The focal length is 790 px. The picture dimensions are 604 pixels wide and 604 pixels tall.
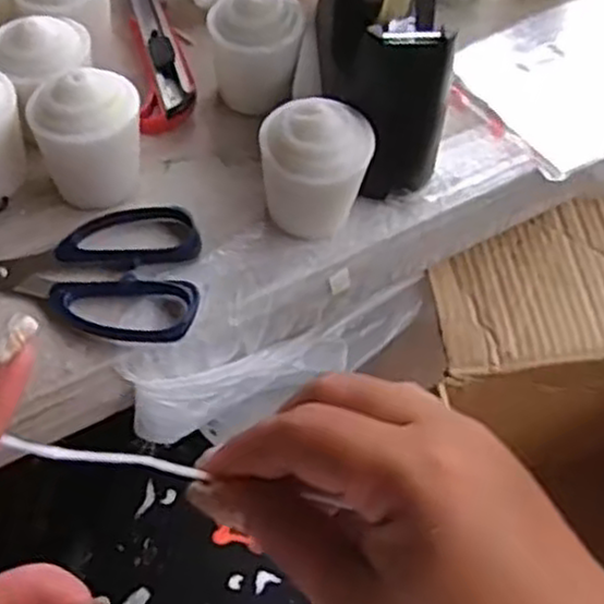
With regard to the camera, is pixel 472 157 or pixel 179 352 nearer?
pixel 179 352

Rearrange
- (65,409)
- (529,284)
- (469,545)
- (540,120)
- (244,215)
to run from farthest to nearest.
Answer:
(529,284) → (540,120) → (244,215) → (65,409) → (469,545)

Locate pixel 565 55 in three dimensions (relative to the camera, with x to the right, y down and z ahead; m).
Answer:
(0.173, -0.163, 0.532)

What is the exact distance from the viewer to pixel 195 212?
0.442 m

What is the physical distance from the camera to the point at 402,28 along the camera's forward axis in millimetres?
384

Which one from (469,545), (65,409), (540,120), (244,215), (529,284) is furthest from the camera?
(529,284)

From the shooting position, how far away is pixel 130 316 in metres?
0.401

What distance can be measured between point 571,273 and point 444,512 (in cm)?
40.5

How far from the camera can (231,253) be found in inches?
16.80

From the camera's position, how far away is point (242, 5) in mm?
444

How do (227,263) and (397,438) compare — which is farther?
(227,263)

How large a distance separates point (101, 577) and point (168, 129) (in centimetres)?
26.9

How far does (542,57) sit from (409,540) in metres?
0.417

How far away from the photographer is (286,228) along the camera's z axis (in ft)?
1.418

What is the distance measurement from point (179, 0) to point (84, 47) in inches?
5.13

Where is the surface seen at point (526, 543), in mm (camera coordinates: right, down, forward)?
(56, 61, 204)

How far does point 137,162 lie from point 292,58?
0.111 meters

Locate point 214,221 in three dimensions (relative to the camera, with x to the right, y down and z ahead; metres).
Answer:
(-0.049, -0.045, 0.438)

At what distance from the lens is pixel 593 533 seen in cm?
71.5

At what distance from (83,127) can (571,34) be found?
13.40 inches

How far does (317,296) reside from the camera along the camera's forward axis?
0.439 metres

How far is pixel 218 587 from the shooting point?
1.462 ft
